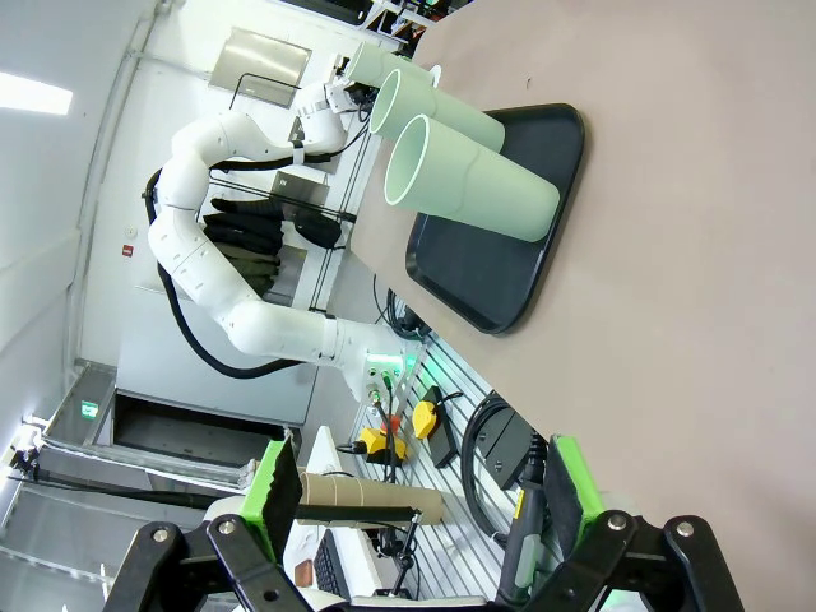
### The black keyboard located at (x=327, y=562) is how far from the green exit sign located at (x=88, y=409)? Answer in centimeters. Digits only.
405.7

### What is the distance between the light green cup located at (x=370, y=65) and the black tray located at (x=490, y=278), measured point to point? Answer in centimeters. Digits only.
52.7

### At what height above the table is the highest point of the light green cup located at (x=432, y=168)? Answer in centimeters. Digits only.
16.2

